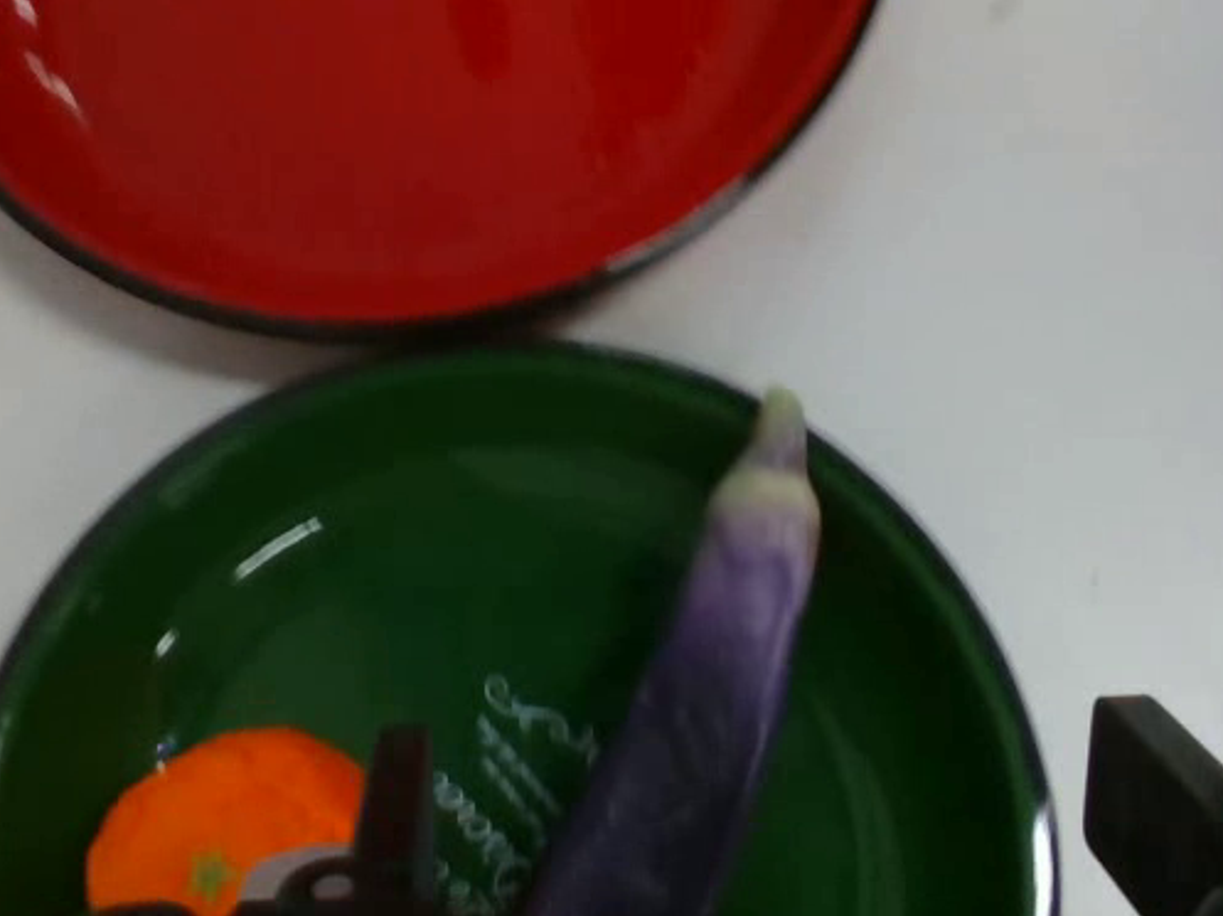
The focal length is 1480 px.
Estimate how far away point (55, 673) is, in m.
0.315
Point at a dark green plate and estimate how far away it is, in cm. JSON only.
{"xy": [340, 550], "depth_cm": 33.9}
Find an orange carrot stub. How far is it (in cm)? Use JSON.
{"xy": [217, 823], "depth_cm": 28.4}
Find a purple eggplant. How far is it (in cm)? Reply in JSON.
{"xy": [697, 695], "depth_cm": 29.5}
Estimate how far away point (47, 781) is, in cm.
31.6
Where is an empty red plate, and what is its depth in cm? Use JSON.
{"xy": [365, 141], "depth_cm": 35.7}
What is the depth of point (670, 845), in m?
0.292
